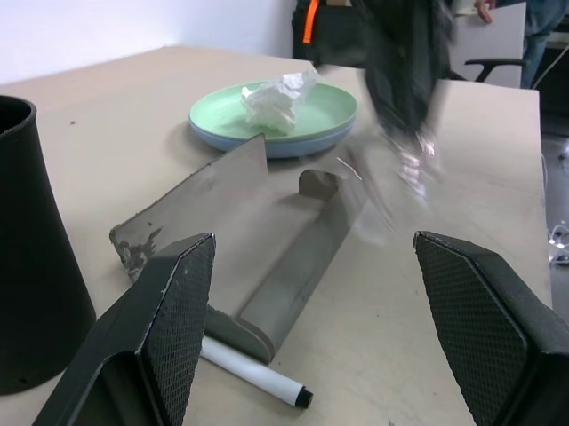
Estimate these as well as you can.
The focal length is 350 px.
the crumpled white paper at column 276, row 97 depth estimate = 34.7 cm
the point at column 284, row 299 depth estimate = 18.7 cm
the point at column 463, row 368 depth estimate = 7.7 cm
